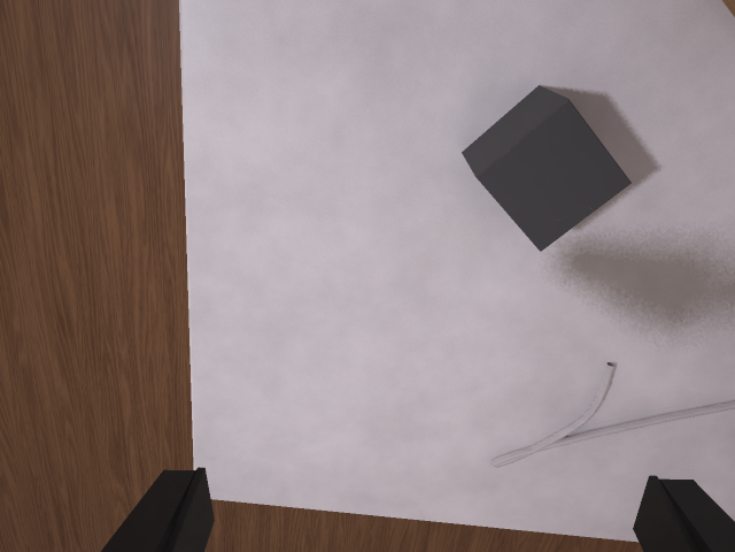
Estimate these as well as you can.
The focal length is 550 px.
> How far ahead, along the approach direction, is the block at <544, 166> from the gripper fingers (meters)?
0.171 m.
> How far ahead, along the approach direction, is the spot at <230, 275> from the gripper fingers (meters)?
0.223 m.
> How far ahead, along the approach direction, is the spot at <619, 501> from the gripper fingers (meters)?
0.221 m.
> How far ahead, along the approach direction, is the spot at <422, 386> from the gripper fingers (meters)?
0.222 m.
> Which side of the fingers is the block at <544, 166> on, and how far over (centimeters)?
Right 6.8 cm.
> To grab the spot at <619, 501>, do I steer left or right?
Right.
